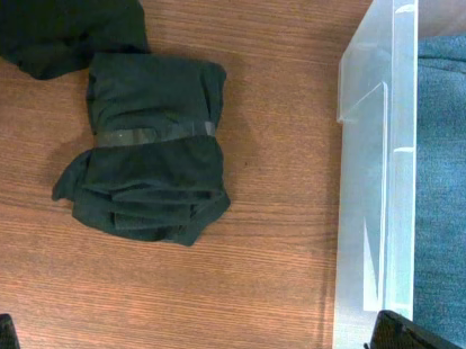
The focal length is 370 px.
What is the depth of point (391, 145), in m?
0.197
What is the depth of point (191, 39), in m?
0.345
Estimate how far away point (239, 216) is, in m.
0.324
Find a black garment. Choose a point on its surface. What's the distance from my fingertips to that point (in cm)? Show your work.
Where the fingertips would meet: at (194, 333), depth ≈ 9.5 cm
Black garment: at (143, 186), depth ≈ 28.8 cm
Ahead = object depth − fingertip depth = 28.8 − 9.5 = 19.3 cm
Right of the fingertips ≈ -4.2 cm
Down from the fingertips ≈ -4.7 cm
Total distance = √(ahead² + right² + down²) = √(19.3² + (-4.2)² + (-4.7)²) = 20.3 cm
